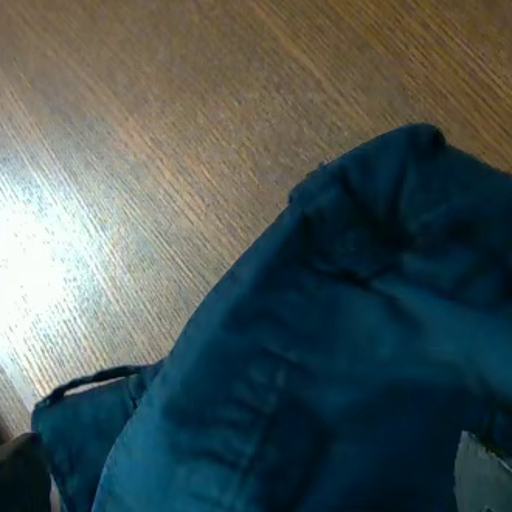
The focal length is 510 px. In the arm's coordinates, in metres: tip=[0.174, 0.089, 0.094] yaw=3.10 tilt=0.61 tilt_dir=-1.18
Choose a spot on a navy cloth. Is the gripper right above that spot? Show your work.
Navy cloth: at (435, 309)
Spot straight below the gripper: (321, 397)
Offset right in the picture ≈ 0.039 m
Offset up in the picture ≈ 0.032 m
Picture right, in the arm's axes = (cos(yaw), sin(yaw)) = (cos(3.10), sin(3.10)) = (-0.999, 0.042)
Picture up, in the arm's axes = (-sin(yaw), cos(yaw)) = (-0.042, -0.999)
Move = offset right × picture right + offset up × picture up = 0.039 × (-0.999, 0.042) + 0.032 × (-0.042, -0.999) = (-0.040, -0.030) m
New position = tip + move = (0.174, 0.089) + (-0.040, -0.030) = (0.134, 0.059) m
Distance to move = √((-0.040)² + (-0.030)²) = 0.050 m
Lined up (within 0.02 m)? 0.050 ≥ 0.02, so no
